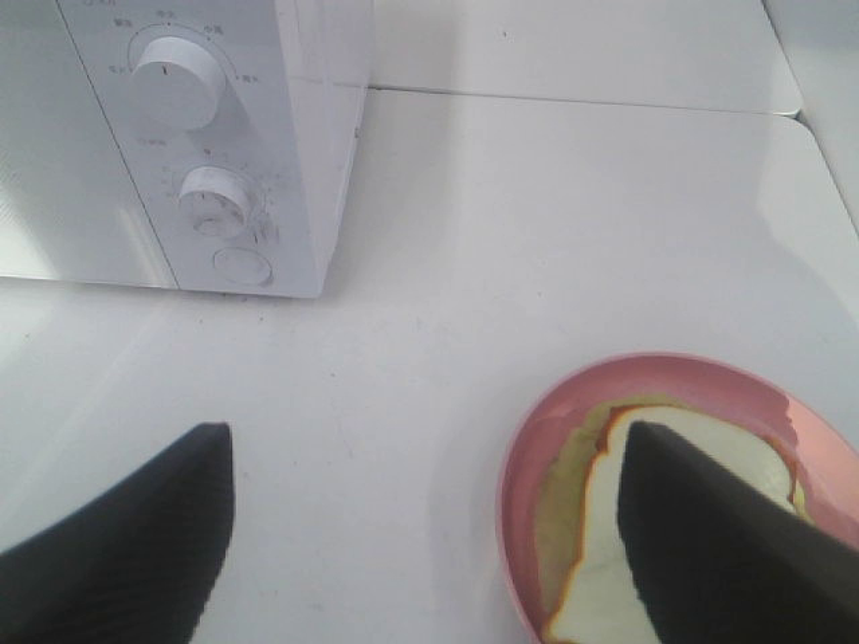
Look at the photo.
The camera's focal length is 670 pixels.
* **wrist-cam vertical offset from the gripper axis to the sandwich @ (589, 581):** 160 mm down.
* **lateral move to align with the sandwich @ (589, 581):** 76 mm to the right.
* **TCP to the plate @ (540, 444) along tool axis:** 225 mm.
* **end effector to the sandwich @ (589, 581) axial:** 139 mm.
